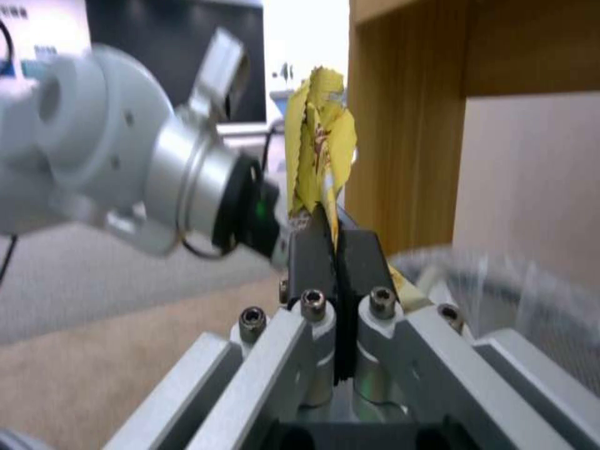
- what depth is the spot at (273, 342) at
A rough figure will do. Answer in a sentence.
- I'd estimate 75 mm.
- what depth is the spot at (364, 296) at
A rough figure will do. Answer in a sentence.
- I'd estimate 98 mm.
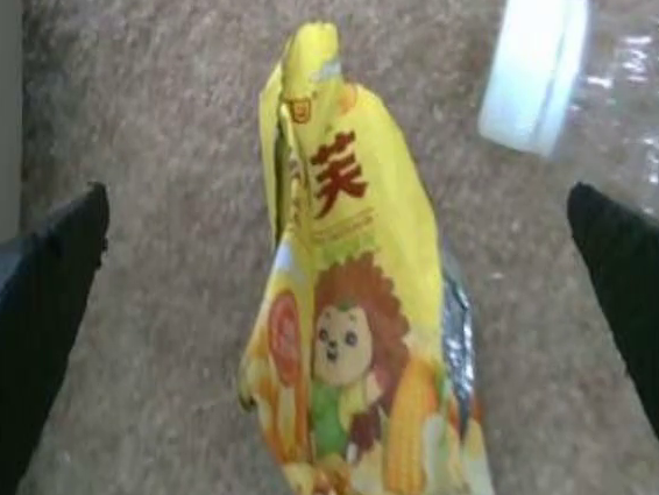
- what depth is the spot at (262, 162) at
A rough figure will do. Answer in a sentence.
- I'd estimate 189 mm.
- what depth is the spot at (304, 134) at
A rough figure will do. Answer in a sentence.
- I'd estimate 176 mm.
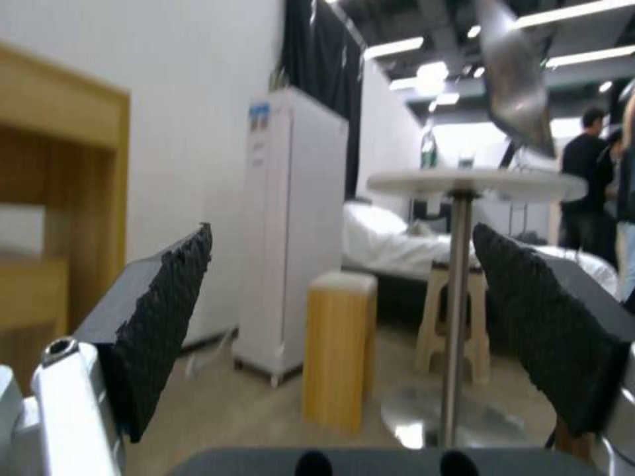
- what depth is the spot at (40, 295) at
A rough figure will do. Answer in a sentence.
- I'd estimate 640 mm.
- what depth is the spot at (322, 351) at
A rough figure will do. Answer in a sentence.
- I'd estimate 1143 mm.
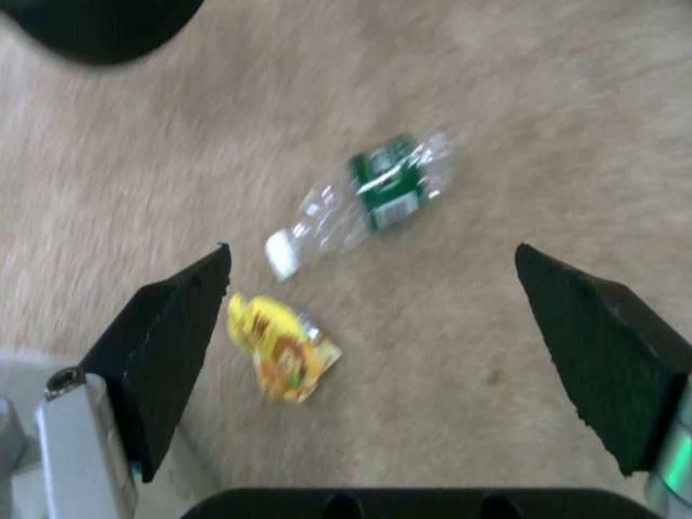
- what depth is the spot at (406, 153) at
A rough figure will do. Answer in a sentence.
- I'd estimate 292 mm.
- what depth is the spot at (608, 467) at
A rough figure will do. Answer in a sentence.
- I'd estimate 220 mm.
